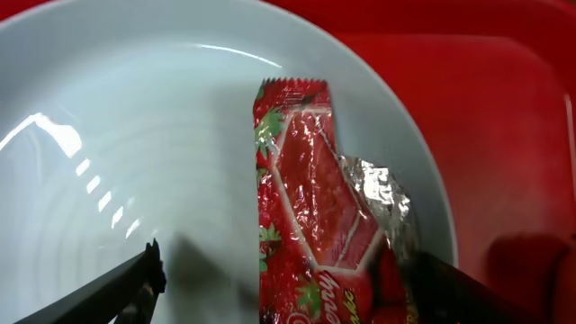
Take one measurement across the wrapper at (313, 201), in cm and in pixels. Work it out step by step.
Actual span ≈ 5.1 cm
Edge pixels: (258, 203), (409, 198)
Apparent span = sqrt((409 - 258)^2 + (203 - 198)^2) = 151 px
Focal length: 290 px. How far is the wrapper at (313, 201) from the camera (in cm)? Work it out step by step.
Depth = focal length * actual span / apparent span = 290 * 5.1 / 151 = 9.8 cm
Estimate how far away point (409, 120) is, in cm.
10.4
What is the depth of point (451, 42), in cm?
13.0
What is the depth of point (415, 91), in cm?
12.6
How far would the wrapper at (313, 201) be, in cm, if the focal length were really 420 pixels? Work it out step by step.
Depth = focal length * actual span / apparent span = 420 * 5.1 / 151 = 14.2 cm
